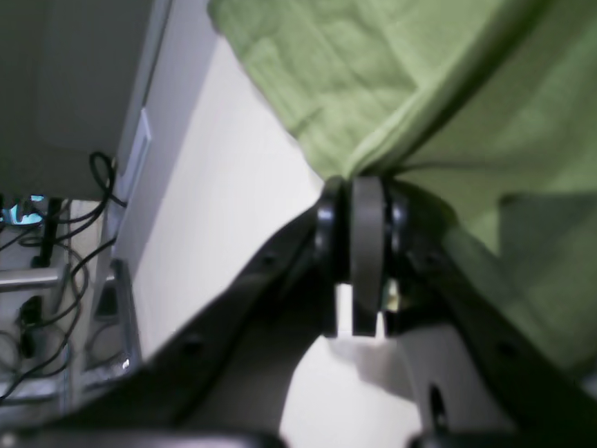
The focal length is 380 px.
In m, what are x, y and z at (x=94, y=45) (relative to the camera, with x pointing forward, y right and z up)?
(0.529, -0.256, 0.227)

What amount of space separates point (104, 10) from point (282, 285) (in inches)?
21.73

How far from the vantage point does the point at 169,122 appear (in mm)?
448

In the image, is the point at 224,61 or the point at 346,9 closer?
the point at 346,9

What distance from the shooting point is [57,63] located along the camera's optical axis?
1.747 feet

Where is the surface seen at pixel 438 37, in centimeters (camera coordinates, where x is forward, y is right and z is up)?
(14.4, 5.6, 7.5)

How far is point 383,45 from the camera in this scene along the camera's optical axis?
0.559 ft

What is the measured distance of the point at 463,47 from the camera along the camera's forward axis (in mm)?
118

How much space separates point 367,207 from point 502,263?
0.052 m

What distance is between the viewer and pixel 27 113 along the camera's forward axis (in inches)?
22.29

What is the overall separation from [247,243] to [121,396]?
0.220 m

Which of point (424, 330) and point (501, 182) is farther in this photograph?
point (501, 182)

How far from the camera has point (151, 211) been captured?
1.613 feet

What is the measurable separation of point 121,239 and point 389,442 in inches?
22.43

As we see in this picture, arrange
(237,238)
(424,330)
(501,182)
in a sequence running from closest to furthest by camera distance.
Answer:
(424,330), (501,182), (237,238)

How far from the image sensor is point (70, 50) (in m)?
0.526

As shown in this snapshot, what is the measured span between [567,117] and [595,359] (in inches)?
2.76

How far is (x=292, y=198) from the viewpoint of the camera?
23.0 centimetres

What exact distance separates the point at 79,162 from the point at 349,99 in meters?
0.580

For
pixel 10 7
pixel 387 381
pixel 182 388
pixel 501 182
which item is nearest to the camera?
pixel 182 388

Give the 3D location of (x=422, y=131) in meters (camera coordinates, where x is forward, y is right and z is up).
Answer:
(0.132, 0.045, 0.034)

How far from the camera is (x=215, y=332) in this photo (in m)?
0.068

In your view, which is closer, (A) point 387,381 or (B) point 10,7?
(A) point 387,381
